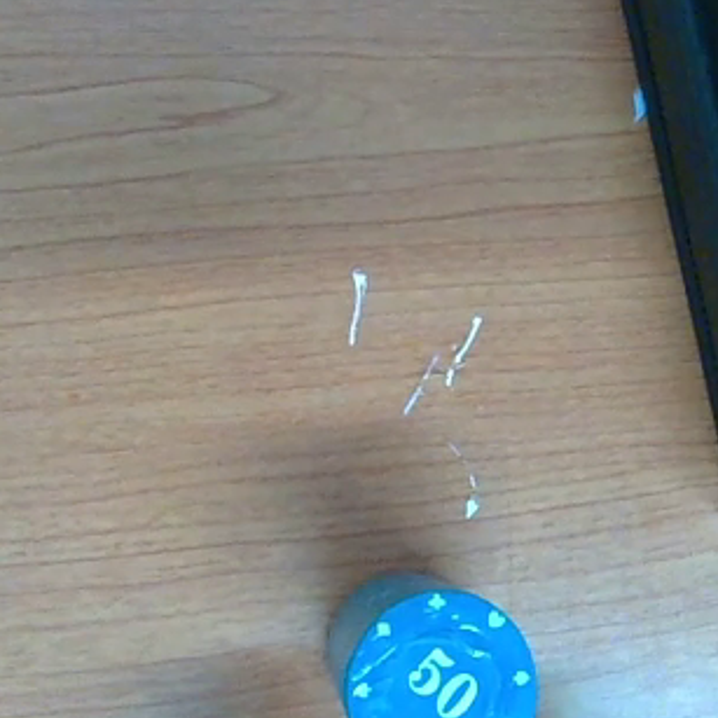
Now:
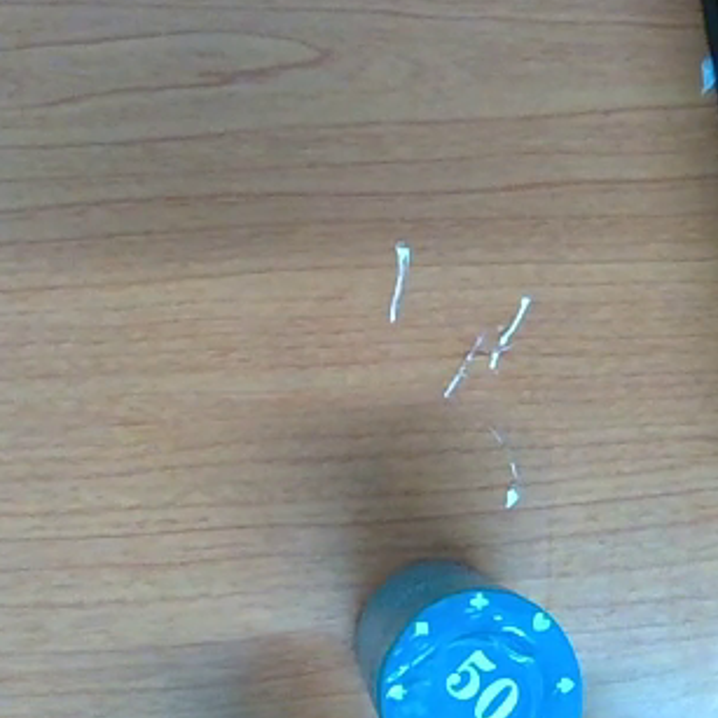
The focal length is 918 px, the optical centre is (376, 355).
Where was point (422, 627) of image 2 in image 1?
[383, 629]
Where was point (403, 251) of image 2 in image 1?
[360, 278]
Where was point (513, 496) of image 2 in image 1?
[473, 507]
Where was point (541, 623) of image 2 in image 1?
[496, 620]
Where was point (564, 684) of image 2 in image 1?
[520, 677]
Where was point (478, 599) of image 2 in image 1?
[436, 600]
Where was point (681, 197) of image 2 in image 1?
[619, 218]
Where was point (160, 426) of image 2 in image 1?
[133, 452]
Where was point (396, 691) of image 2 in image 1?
[361, 689]
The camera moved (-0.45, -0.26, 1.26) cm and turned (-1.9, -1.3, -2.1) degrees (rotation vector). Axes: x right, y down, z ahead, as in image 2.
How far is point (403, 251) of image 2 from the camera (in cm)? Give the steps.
Same point in image 1: (360, 278)
Lens distortion: small
Without the rotation = (360, 278) rotated by (1.9, 1.3, 2.1) degrees = (384, 247)
Shift in x = 384 − 403 = -19 px
Pixels from centre = 384 − 376 = 8 px
Depth = (focal length × move right − pixels from centre × move ahead) ÷ shift = (918 × (-0.45) − 8 × 1.26) ÷ (-19) = (-413.1 − 10.08) ÷ (-19) = -423.18 ÷ (-19) = 22.3 cm
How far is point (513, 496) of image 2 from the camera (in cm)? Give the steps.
Same point in image 1: (473, 507)
Lens distortion: small
Without the rotation = (473, 507) rotated by (1.9, 1.3, 2.1) degrees = (489, 480)
Shift in x = 489 − 513 = -24 px
Pixels from centre = 489 − 376 = 113 px
Depth = (focal length × move right − pixels from centre × move ahead) ÷ shift = (918 × (-0.45) − 113 × 1.26) ÷ (-24) = (-413.1 − 142.38) ÷ (-24) = -555.48 ÷ (-24) = 23.1 cm
